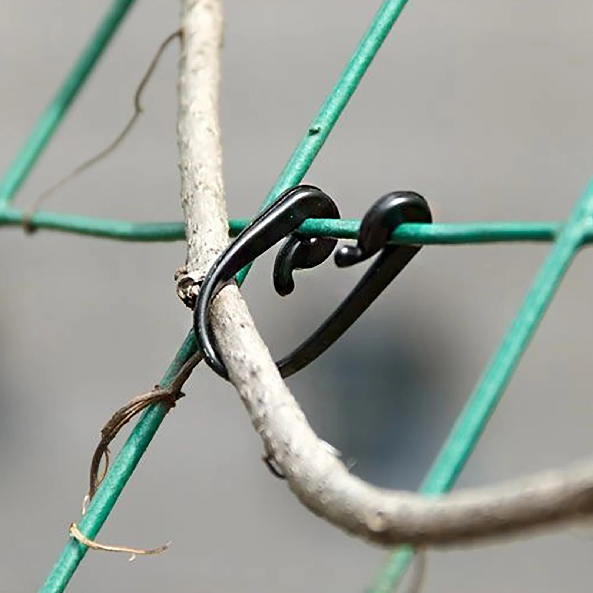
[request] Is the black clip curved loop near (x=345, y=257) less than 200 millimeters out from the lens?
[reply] No
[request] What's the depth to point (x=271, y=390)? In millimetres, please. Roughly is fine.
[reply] 253
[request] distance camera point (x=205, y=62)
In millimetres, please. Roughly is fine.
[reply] 349
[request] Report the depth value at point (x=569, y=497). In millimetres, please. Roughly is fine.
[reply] 208
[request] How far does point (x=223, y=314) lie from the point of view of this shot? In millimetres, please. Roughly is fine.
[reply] 275
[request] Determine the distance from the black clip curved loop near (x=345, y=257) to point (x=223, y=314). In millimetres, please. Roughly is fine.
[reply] 20
